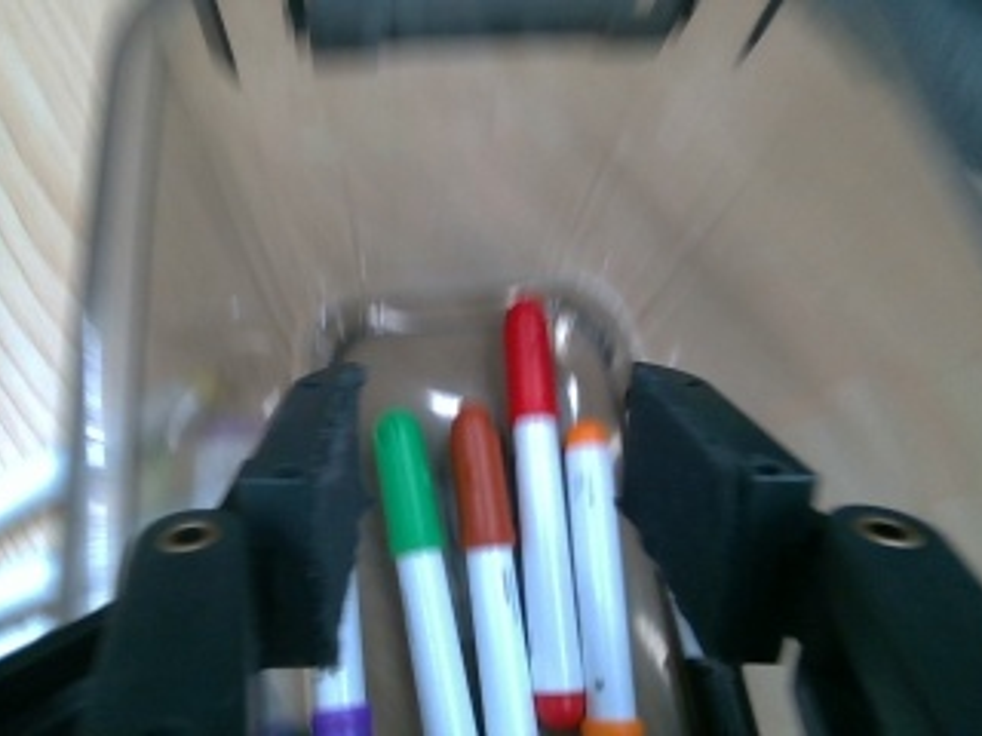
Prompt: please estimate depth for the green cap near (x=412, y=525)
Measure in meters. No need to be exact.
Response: 0.20 meters

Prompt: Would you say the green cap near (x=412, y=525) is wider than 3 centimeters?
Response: nope

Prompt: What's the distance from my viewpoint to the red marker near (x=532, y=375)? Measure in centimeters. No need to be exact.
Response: 22 centimeters

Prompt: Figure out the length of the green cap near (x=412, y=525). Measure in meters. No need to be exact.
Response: 0.04 meters

